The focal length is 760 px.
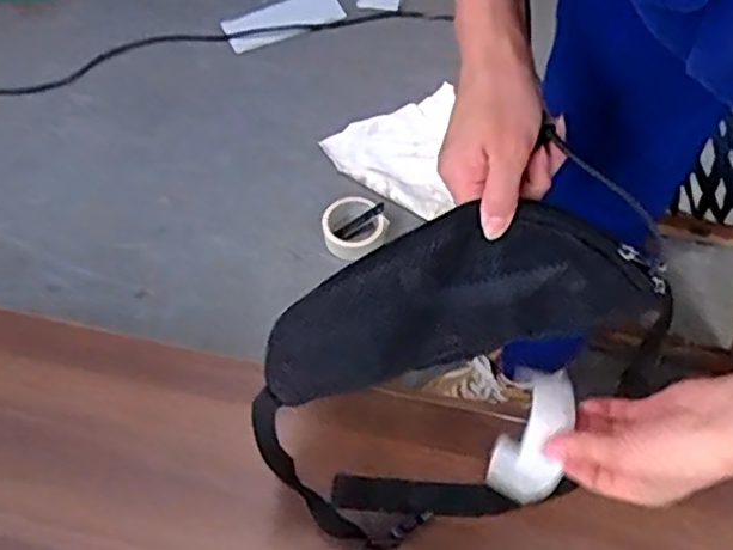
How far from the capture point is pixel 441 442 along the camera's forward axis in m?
0.77

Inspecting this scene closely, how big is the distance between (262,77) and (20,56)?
45.7 centimetres

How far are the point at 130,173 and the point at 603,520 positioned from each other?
2.962 feet

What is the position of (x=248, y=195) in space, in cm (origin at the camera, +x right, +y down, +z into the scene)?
(-18.9, -12.7, 121.0)

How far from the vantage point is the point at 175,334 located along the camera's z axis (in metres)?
1.10

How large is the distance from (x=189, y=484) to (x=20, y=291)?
22.37 inches

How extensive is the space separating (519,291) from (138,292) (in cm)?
77.0

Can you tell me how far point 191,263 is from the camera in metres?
1.15

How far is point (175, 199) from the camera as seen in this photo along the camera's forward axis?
4.013 ft

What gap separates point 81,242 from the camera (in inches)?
47.09

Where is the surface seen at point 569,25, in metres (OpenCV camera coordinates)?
(0.162, -0.199, 0.612)

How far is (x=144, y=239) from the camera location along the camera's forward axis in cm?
118.7

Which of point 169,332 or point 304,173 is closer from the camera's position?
point 169,332

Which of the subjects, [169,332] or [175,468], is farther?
[169,332]

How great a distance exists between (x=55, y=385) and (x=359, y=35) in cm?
84.6

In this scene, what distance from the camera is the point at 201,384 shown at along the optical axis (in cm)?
79.4

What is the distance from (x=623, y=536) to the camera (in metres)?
0.72

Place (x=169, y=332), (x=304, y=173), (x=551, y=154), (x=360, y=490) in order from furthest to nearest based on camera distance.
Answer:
(x=304, y=173)
(x=169, y=332)
(x=360, y=490)
(x=551, y=154)

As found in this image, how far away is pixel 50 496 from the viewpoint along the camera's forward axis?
2.458 ft

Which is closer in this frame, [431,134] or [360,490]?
[360,490]

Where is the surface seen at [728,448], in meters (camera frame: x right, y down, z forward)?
(0.198, 0.095, 0.422)

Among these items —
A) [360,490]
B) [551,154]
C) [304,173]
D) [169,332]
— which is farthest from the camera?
[304,173]

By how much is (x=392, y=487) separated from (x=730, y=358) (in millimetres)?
519
